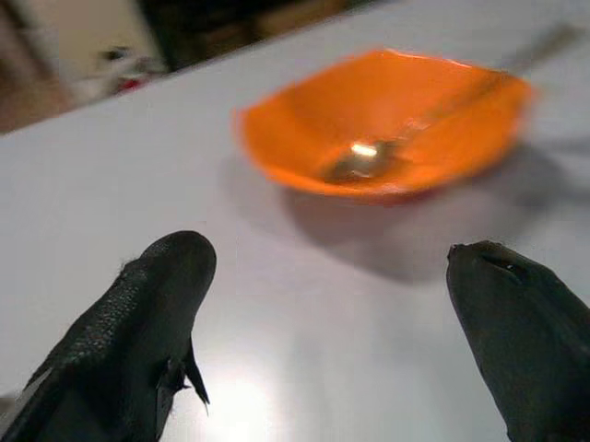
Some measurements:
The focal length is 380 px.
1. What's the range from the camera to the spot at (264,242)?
roughly 274 mm
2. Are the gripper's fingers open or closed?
The fingers are open, with a wide gap between them.
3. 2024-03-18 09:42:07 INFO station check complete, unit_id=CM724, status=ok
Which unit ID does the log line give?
CM724
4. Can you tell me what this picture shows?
A blurry view past two dark gripper fingers shows an orange bowl with a metal spoon in it on a pale tabletop.
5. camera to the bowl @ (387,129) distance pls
roughly 330 mm
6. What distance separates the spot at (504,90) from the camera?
roughly 264 mm
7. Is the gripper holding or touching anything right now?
No, nothing between its fingers
